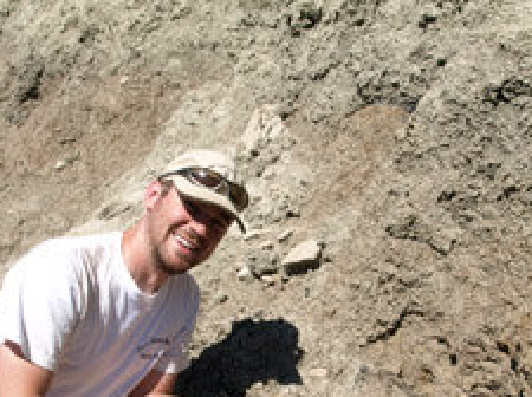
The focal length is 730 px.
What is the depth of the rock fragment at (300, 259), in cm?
277.1
